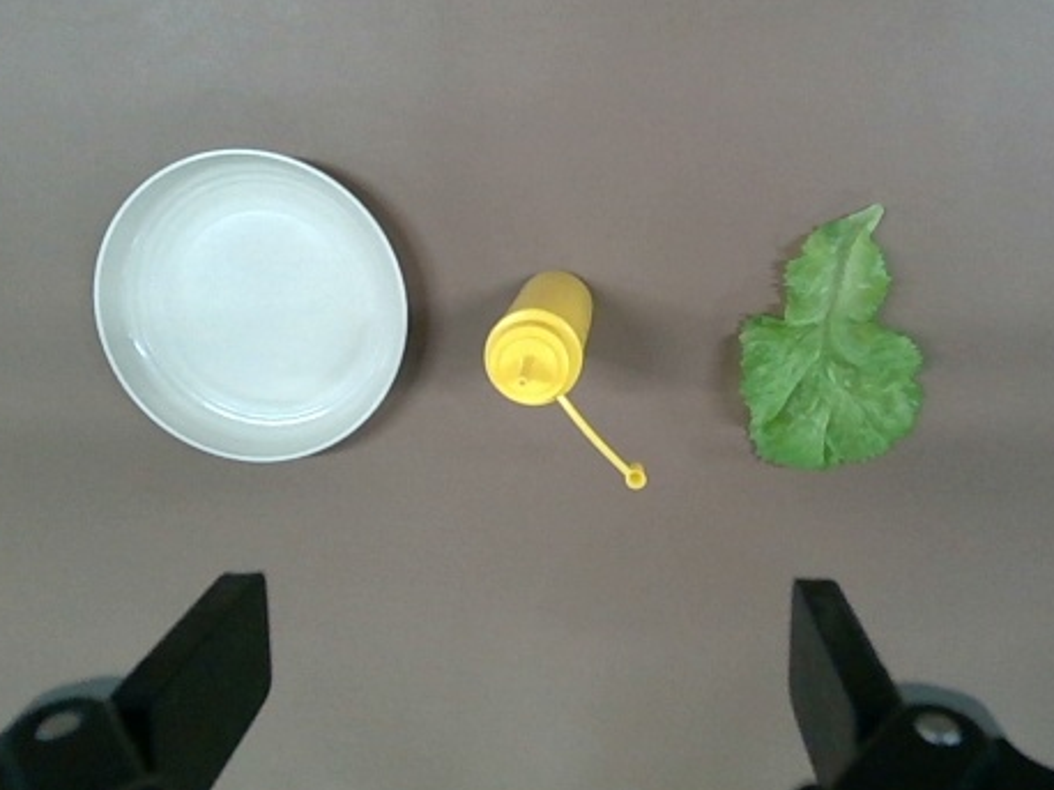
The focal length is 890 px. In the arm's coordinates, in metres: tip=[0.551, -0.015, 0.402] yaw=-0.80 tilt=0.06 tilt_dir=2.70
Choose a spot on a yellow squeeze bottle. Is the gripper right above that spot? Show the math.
Yellow squeeze bottle: pixel (539, 337)
Where the gripper would land: (607, 283)
Gap right in the picture ≈ -0.028 m
Gap up in the picture ≈ -0.004 m
Picture right, in the arm's axes = (cos(yaw), sin(yaw)) = (cos(-0.80), sin(-0.80)) = (0.697, -0.717)
Picture up, in the arm's axes = (-sin(yaw), cos(yaw)) = (0.717, 0.697)
Move = gap right × picture right + gap up × picture up = -0.028 × (0.697, -0.717) + (-0.004) × (0.717, 0.697) = (-0.022, 0.017) m
Target = tip + move = (0.551, -0.015) + (-0.022, 0.017) = (0.529, 0.002) m
Length of the move = √((-0.022)² + 0.017²) = 0.028 m
Lined up (within 0.02 m)? 0.028 ≥ 0.02, so no
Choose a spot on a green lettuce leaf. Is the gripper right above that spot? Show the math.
Green lettuce leaf: pixel (831, 353)
Where the gripper would land: (607, 283)
Gap right in the picture ≈ 0.137 m
Gap up in the picture ≈ -0.043 m
Picture right, in the arm's axes = (cos(yaw), sin(yaw)) = (cos(-0.80), sin(-0.80)) = (0.697, -0.717)
Picture up, in the arm's axes = (-sin(yaw), cos(yaw)) = (0.717, 0.697)
Move = gap right × picture right + gap up × picture up = 0.137 × (0.697, -0.717) + (-0.043) × (0.717, 0.697) = (0.065, -0.128) m
Target = tip + move = (0.551, -0.015) + (0.065, -0.128) = (0.616, -0.143) m
Length of the move = √(0.065² + (-0.128)²) = 0.144 m
Lined up (within 0.02 m)? 0.144 ≥ 0.02, so no
